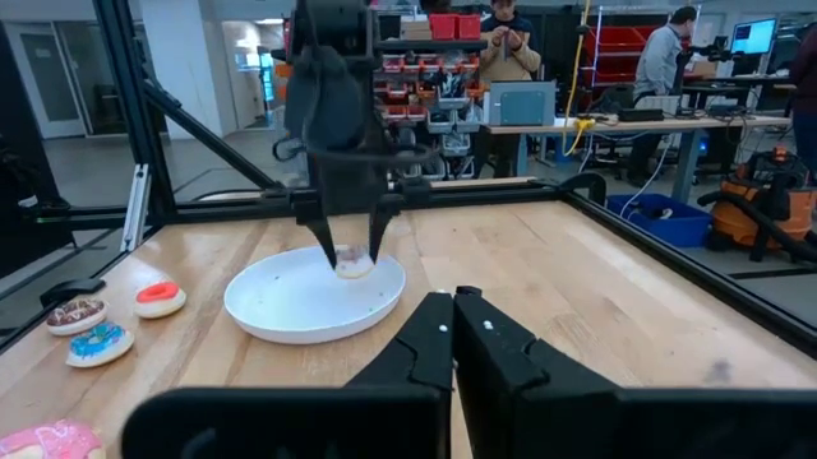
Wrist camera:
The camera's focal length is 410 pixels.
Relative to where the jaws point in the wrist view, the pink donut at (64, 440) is 15.7 centimeters down.
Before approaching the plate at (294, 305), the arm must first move 13.9 centimeters to the left and 18.0 centimeters down.
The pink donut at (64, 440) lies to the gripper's left.
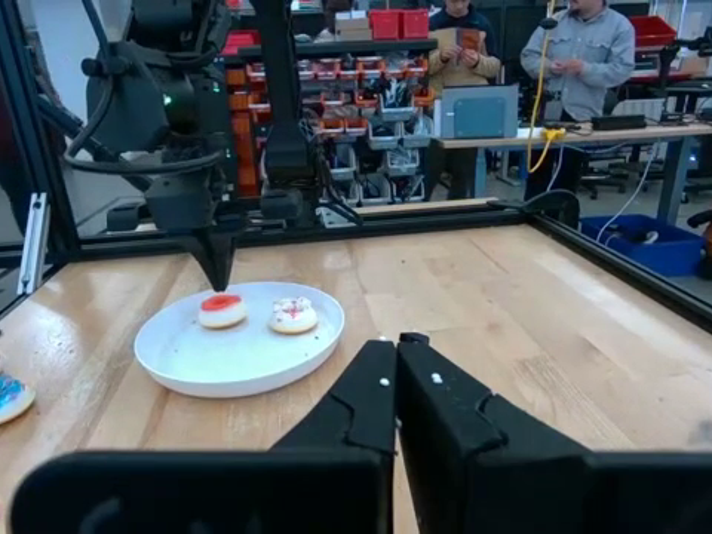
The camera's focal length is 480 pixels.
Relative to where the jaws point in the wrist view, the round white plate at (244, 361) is 17.5 centimeters down.
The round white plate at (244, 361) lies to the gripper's left.
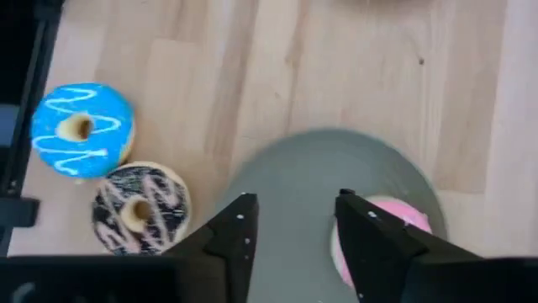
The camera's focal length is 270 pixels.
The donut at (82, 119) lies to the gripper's left.
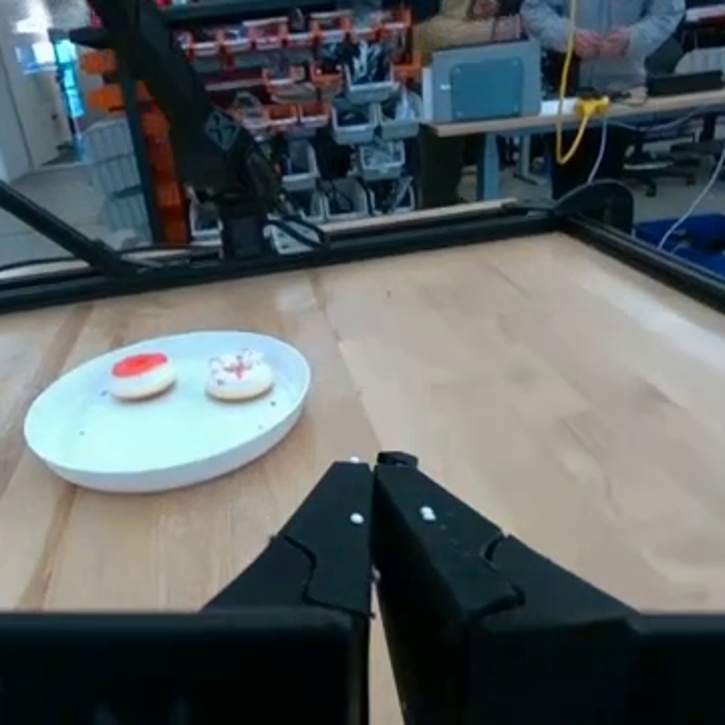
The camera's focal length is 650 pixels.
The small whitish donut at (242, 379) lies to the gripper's left.
